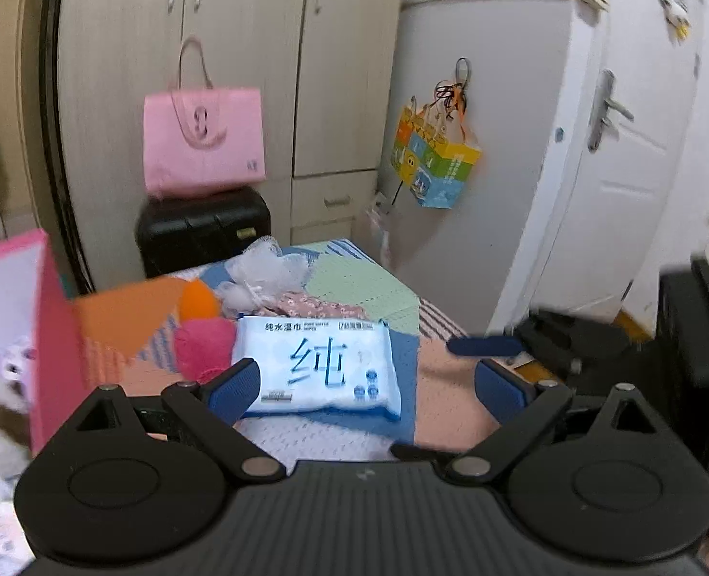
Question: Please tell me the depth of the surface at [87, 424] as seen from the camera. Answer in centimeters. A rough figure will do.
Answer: 7 cm

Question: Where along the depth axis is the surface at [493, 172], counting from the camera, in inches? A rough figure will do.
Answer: 33 in

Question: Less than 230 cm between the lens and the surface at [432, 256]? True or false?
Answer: True

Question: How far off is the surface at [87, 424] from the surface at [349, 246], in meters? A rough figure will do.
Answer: 0.43 m

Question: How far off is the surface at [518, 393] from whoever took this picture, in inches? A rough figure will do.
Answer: 4 in

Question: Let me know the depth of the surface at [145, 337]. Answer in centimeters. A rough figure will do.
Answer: 29 cm

